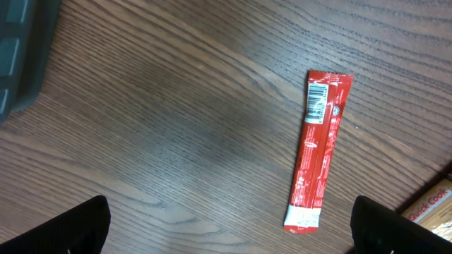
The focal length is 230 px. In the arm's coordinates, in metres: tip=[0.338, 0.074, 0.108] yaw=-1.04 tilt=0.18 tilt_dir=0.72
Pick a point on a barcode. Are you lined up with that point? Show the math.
Barcode: at (318, 89)
Going straight down, the gripper lands at: (230, 129)
Gap right in the picture ~ 0.072 m
Gap up in the picture ~ 0.038 m
Picture right, in the arm's axes = (cos(yaw), sin(yaw)) = (cos(-1.04), sin(-1.04)) = (0.506, -0.862)
Picture up, in the arm's axes = (-sin(yaw), cos(yaw)) = (0.862, 0.506)
Move = gap right * picture right + gap up * picture up = 0.072 * (0.506, -0.862) + 0.038 * (0.862, 0.506) = (0.069, -0.043) m
Goal = tip + move = (0.338, 0.074) + (0.069, -0.043) = (0.407, 0.031) m
Length of the move = sqrt(0.069**2 + (-0.043)**2) = 0.081 m
Lined up (within 0.02 m)? 0.081 >= 0.02, so no
